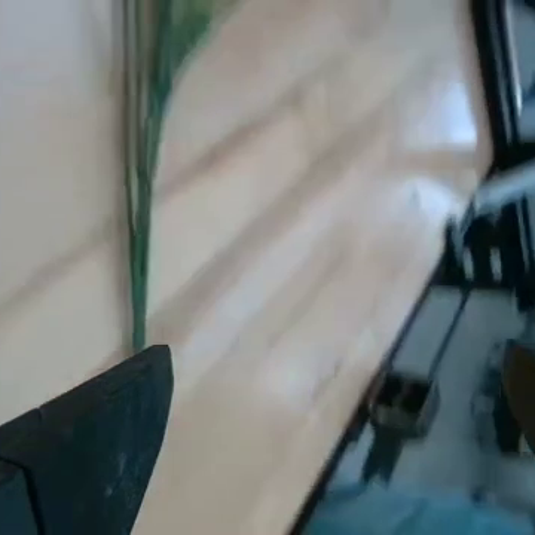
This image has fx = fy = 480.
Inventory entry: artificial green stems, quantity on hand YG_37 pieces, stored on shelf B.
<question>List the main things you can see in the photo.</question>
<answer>green stem, pale tabletop, dark gripper finger, blurry dark equipment</answer>
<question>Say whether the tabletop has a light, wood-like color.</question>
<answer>Yes, it does.</answer>
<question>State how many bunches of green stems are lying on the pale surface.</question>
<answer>one</answer>
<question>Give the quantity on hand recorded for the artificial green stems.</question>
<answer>YG_37 pieces</answer>
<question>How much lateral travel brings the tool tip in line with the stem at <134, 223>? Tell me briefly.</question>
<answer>8.1 cm to the left.</answer>
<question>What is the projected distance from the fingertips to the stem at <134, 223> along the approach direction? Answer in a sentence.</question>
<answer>The stem at <134, 223> is 11.5 cm ahead.</answer>
